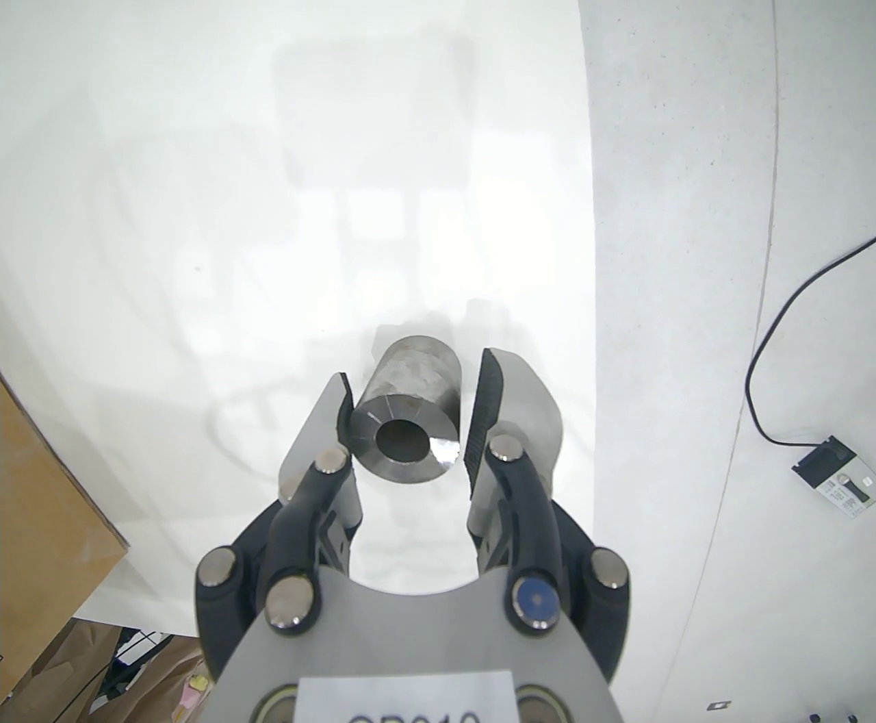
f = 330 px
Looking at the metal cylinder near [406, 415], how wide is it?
around 1.2 inches
